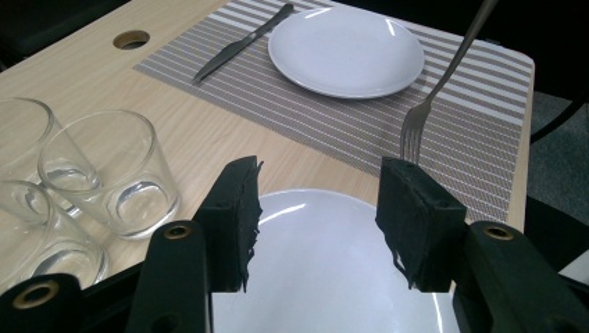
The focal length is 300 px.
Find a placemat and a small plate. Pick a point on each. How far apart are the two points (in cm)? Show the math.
Placemat: at (313, 104), depth: about 35.4 cm
Small plate: at (346, 52), depth: about 40.7 cm
Gap across the image: about 9.6 cm
Depth gap = 40.7 - 35.4 = 5.3 cm
Total distance = sqrt(gap across the image^2 + depth gap^2) = sqrt(9.6^2 + 5.3^2) = 11.0 cm
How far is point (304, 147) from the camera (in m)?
0.32
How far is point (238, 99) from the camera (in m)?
0.36
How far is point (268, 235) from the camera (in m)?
0.25
